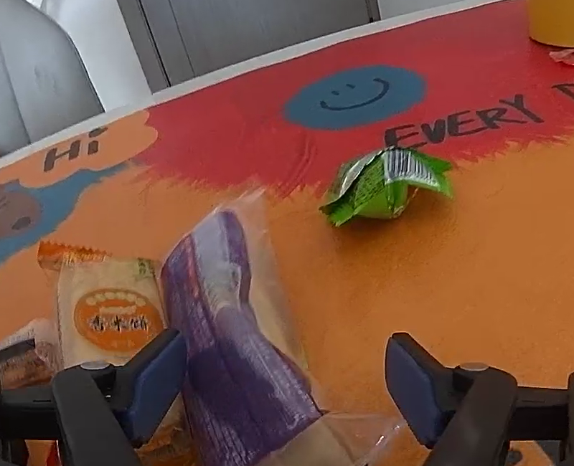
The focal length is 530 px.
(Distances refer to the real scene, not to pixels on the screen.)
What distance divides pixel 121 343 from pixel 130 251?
0.11 m

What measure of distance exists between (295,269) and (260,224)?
0.122 feet

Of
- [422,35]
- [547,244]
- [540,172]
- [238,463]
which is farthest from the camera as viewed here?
[422,35]

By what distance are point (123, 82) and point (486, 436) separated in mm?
1855

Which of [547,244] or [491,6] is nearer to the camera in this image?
[547,244]

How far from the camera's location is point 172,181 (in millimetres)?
306

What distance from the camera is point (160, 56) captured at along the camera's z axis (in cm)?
172.2

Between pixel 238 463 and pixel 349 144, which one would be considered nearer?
pixel 238 463

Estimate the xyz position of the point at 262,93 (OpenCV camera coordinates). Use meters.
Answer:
(-0.018, -0.100, 0.375)

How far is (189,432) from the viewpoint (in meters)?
0.15

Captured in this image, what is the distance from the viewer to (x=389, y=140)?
282 millimetres

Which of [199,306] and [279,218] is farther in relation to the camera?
[279,218]

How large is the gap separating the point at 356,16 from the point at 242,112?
5.345 feet

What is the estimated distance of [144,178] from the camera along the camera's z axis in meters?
0.32

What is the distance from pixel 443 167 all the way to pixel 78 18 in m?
1.69

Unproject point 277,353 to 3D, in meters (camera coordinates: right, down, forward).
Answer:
(-0.003, 0.032, 0.142)

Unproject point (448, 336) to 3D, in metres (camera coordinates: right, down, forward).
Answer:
(0.055, 0.036, 0.176)

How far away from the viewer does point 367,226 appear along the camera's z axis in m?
0.23

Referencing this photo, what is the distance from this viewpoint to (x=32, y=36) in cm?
74.3

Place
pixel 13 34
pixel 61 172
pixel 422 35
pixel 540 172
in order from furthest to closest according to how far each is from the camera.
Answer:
pixel 13 34 > pixel 422 35 > pixel 61 172 > pixel 540 172

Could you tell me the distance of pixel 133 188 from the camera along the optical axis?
312 mm

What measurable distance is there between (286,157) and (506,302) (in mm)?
156

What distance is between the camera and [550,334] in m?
0.16
